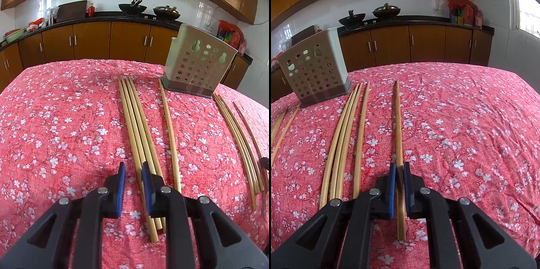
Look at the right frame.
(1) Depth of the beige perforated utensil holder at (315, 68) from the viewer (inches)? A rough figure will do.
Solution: ~7in
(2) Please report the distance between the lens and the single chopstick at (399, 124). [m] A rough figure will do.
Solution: ~0.17m
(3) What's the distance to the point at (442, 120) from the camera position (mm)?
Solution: ~177mm
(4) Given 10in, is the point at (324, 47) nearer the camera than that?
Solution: yes
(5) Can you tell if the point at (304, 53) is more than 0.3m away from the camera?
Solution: no
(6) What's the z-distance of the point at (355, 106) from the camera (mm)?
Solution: ~202mm
